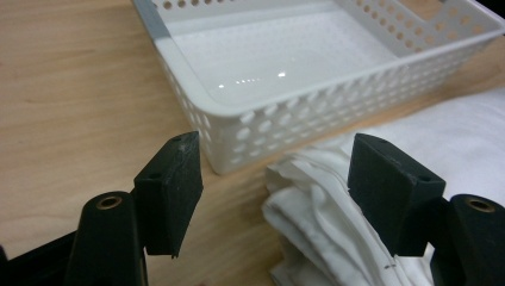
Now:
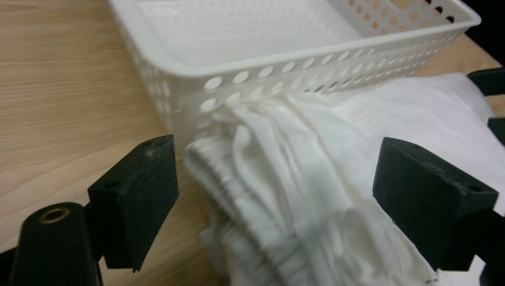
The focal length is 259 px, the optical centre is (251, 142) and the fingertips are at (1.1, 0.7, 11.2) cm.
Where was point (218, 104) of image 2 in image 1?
[252, 132]
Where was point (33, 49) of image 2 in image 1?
[94, 87]
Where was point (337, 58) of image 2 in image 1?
[359, 83]
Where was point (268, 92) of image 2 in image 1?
[295, 117]
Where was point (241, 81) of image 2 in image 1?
[270, 112]
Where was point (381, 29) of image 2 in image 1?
[406, 40]
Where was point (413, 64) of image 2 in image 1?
[441, 75]
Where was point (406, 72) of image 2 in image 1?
[434, 81]
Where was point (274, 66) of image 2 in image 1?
[299, 97]
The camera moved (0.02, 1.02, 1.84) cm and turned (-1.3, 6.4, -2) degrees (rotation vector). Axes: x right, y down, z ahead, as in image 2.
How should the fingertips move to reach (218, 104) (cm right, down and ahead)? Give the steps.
Match in image 1: (252, 132)
Lens distortion: small
Corrected for the turn = (252, 132) rotated by (1.3, -6.4, 2) degrees = (223, 126)
Parallax in y = 126 − 104 = 22 px
Pixels from centre = 126 − 142 = -16 px
Depth = (focal length × move down − pixels from centre × move ahead) ÷ parallax = (259 × 1.02 − (-16) × 1.84) ÷ 22 = (264.18 − (-29.44)) ÷ 22 = 293.62 ÷ 22 = 13.3 cm
Right of the camera = (x − centre x) × depth ÷ focal length = (218 − 251) × 13.3 ÷ 259 = -1.7 cm
Down from the camera = (y − centre y) × depth ÷ focal length = (104 − 142) × 13.3 ÷ 259 = -2.0 cm
Offset = (right, down, depth) − fingertips = (-1.7, -2.0, 13.3) − (1.1, 0.7, 11.2) = (-2.8, -2.7, 2.1) cm
Between the fingers? no
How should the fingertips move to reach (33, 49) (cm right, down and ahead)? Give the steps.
Match in image 1: (94, 87)
Lens distortion: small
Corrected for the turn = (94, 87) rotated by (1.3, -6.4, 2) degrees = (53, 70)
Parallax in y = 70 − 49 = 21 px
Pixels from centre = 70 − 142 = -72 px
Depth = (focal length × move down − pixels from centre × move ahead) ÷ parallax = (259 × 1.02 − (-72) × 1.84) ÷ 21 = (264.18 − (-132.48)) ÷ 21 = 396.66 ÷ 21 = 18.9 cm
Right of the camera ≈ -16.1 cm
Down from the camera ≈ -6.9 cm
Offset = (right, down, depth) − fingertips = (-16.1, -6.9, 18.9) − (1.1, 0.7, 11.2) = (-17.2, -7.6, 7.7) cm
Between the fingers? no
